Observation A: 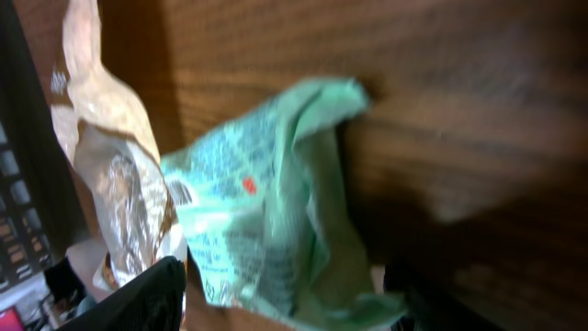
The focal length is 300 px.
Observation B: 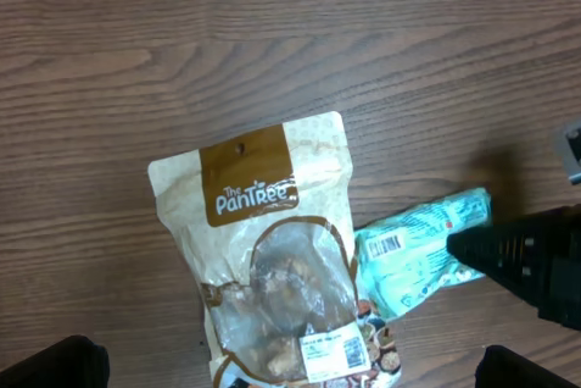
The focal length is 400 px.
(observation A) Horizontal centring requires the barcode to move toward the right.
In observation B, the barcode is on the right.
